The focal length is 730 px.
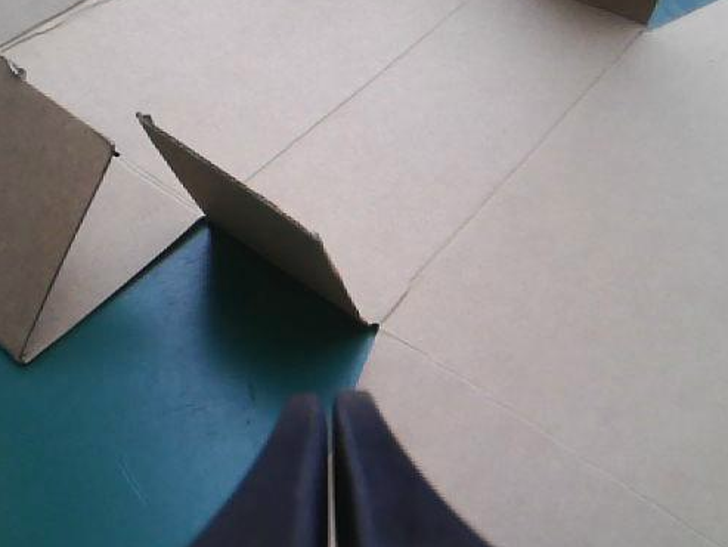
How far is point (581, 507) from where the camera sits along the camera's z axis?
0.276 metres

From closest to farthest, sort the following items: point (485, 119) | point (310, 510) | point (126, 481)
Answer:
point (310, 510) < point (126, 481) < point (485, 119)

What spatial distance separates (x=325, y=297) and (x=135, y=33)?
0.725 ft

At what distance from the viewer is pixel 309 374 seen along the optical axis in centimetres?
30.1

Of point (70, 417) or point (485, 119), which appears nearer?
point (70, 417)

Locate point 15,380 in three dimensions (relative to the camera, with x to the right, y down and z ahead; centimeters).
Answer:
(-14.1, 4.3, 29.1)

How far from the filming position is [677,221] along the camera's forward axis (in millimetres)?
361

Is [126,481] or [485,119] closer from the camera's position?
[126,481]

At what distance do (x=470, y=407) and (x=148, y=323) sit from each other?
0.139m

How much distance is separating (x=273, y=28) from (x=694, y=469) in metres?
0.321

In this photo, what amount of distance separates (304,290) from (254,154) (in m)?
0.090

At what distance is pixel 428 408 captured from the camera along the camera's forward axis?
11.61 inches

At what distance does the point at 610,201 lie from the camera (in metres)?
0.366

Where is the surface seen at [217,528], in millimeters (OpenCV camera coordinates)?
(-16, 27, 79)

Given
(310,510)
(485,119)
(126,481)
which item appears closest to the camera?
(310,510)

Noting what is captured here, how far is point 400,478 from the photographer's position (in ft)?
0.292

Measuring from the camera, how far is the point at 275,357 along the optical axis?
0.305 m

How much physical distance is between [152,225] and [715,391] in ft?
0.834

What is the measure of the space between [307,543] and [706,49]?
17.72 inches

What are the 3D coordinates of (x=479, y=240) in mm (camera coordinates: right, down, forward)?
(54, -16, 347)

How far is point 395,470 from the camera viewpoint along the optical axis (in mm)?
91

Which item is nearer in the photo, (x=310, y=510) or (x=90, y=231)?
(x=310, y=510)

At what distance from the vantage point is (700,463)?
28.9 centimetres
